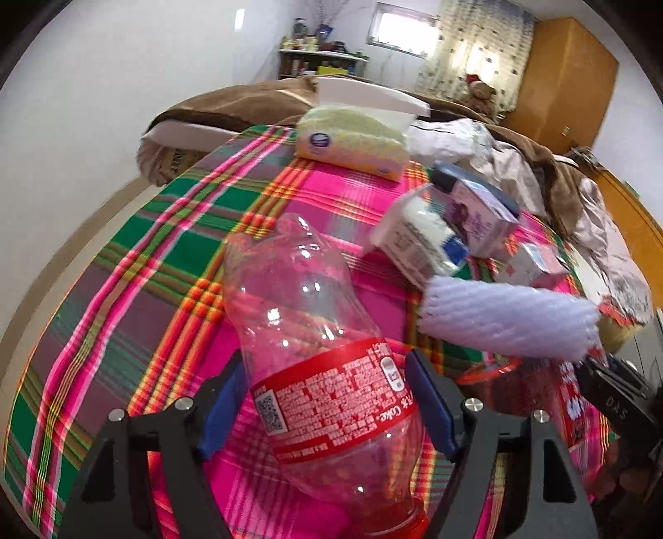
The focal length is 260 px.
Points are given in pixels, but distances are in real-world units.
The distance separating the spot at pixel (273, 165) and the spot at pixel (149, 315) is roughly 8.2 in.
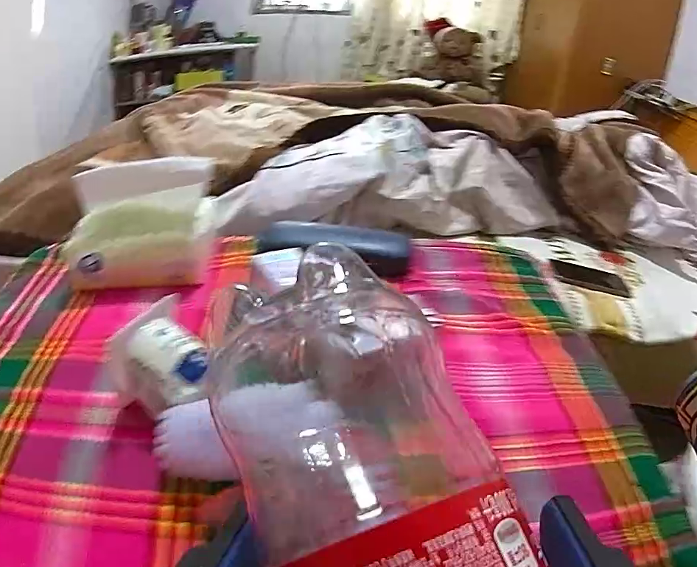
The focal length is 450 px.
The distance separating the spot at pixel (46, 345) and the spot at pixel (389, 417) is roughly 13.0 in.
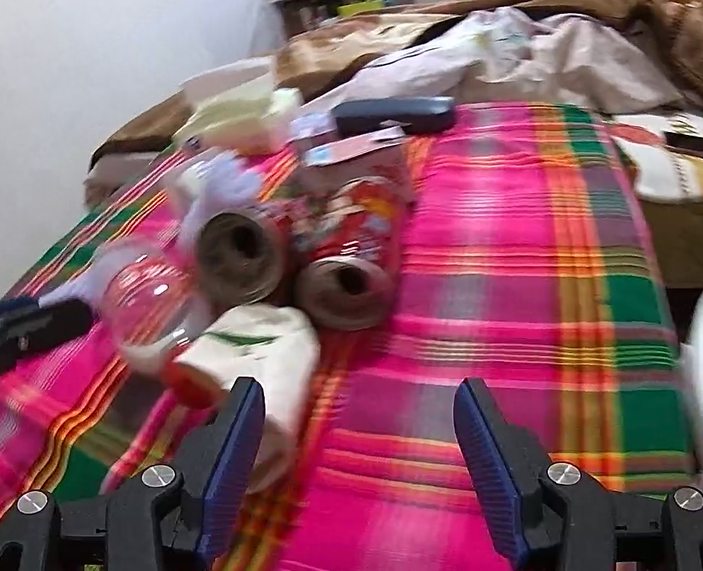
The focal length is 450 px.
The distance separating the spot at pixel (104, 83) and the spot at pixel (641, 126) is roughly 65.1 in.
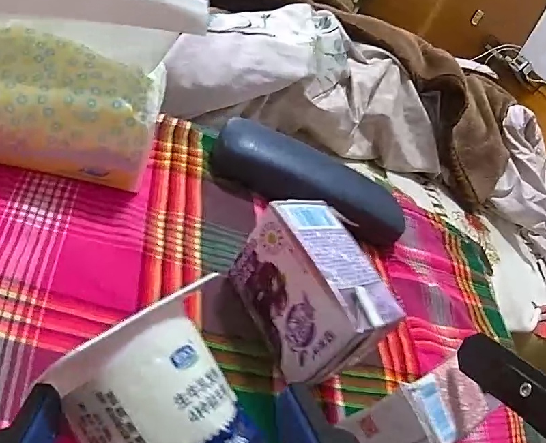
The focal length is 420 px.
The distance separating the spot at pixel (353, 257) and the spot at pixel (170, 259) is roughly 3.4 in.
